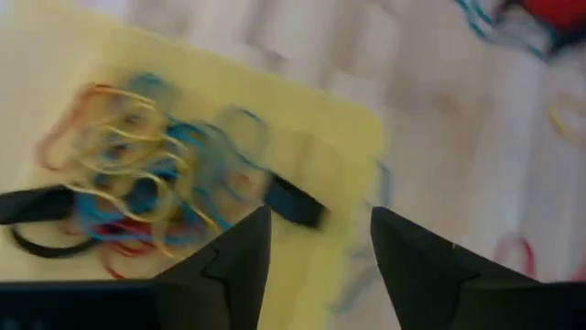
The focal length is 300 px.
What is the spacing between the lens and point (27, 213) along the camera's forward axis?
0.205 meters

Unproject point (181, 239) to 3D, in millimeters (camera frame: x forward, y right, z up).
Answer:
(220, -85, -54)

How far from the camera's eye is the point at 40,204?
0.206m

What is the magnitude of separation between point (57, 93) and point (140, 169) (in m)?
0.112

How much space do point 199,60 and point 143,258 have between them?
166 millimetres

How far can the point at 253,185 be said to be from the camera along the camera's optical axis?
0.233 m

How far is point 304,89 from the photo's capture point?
0.253 meters

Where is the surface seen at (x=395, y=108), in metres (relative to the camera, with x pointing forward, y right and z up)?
(0.253, 0.085, 0.051)

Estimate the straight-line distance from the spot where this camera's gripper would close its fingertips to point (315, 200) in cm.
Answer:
11.1

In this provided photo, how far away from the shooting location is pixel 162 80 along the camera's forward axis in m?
0.248

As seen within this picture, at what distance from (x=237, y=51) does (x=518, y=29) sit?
259 millimetres

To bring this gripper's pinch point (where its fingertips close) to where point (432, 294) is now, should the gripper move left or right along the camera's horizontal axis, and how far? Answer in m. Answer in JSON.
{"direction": "right", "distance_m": 0.021}

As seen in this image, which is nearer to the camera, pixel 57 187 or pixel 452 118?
pixel 57 187

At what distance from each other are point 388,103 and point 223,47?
0.494ft

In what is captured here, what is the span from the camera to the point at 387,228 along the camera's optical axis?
90 millimetres

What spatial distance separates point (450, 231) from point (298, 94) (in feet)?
0.547

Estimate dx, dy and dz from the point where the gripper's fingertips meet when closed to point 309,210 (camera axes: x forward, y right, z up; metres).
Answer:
(0.105, 0.000, -0.012)

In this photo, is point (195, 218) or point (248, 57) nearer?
point (195, 218)

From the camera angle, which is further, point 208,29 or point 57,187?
point 208,29

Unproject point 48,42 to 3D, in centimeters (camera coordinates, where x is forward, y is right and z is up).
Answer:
(25.2, -21.1, 10.7)

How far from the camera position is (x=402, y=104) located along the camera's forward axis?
0.833 ft

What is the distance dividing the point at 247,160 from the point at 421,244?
179 millimetres

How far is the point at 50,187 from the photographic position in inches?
8.29

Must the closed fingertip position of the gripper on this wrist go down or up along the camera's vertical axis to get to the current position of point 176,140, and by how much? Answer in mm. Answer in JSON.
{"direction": "up", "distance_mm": 39}

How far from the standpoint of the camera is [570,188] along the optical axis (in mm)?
245
